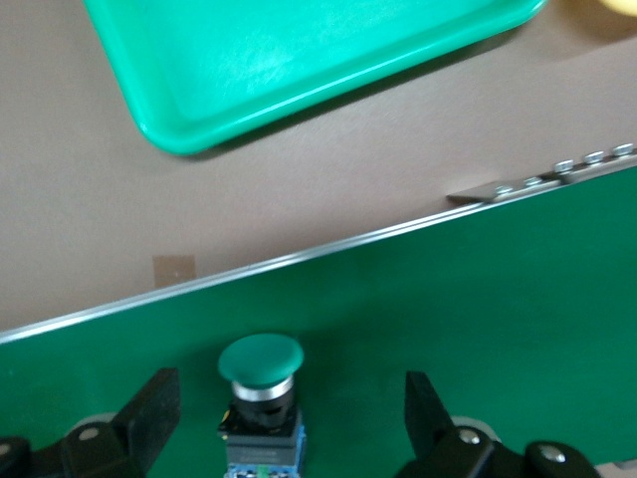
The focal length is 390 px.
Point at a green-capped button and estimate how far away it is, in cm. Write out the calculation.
Pixel: (260, 360)
Endpoints: (219, 360), (302, 360)
Apparent span = 302 - 219 = 83 px
Physical span ≈ 4.0 cm
Distance from the camera = focal length · physical span / apparent span = 390 · 4.0 / 83 = 18.8 cm
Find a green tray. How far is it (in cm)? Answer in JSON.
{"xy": [209, 70], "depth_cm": 24.3}
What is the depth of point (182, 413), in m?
0.203
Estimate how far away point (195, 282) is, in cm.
19.6
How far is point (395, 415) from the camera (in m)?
0.199
